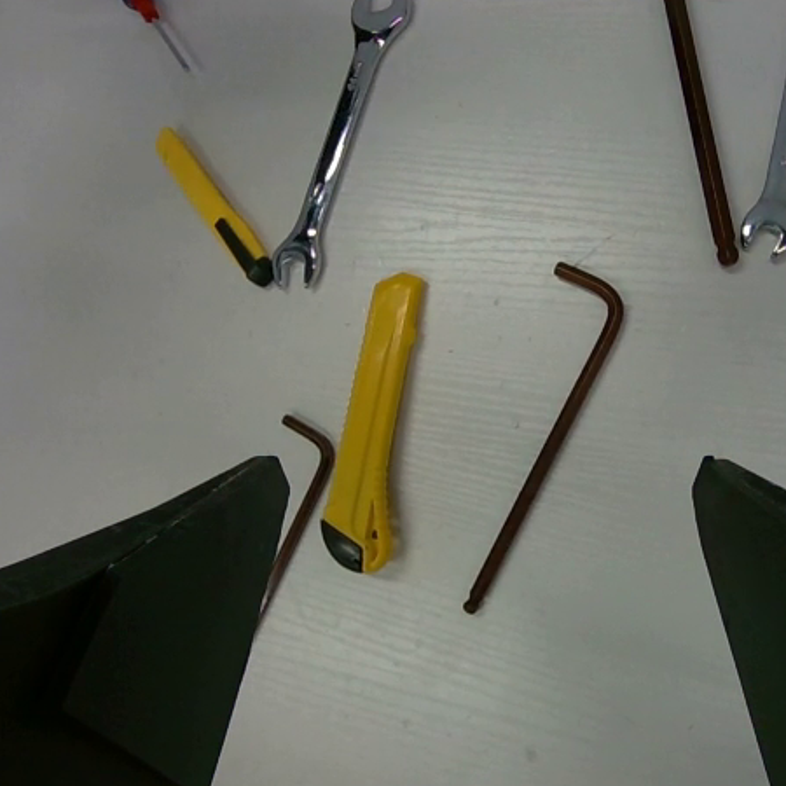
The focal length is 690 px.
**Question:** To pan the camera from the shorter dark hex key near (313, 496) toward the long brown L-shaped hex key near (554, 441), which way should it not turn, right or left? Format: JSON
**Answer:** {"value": "left"}

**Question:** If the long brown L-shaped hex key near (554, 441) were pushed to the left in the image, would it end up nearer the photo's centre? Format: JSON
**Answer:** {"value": "yes"}

